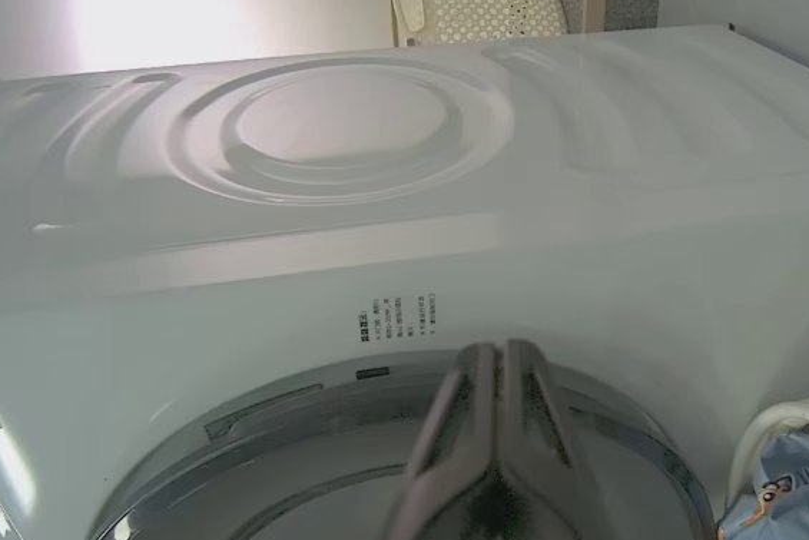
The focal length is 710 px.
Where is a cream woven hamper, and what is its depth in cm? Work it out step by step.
Location: (476, 6)
Edges: (391, 4), (560, 4)
Span in pixels = 560 - 391 = 169 px
True span: about 26.1 cm
Depth = focal length * true span / span in pixels = 710 * 26.1 / 169 = 109.7 cm
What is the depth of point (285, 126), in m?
0.56
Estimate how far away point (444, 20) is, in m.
1.02
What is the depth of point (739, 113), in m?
0.62
